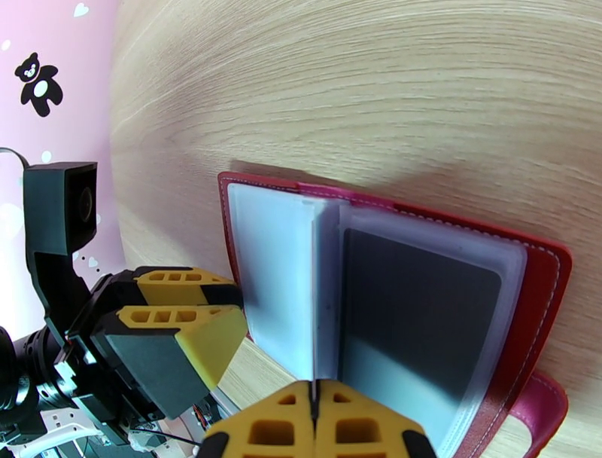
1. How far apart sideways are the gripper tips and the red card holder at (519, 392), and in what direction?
6.1 centimeters to the right
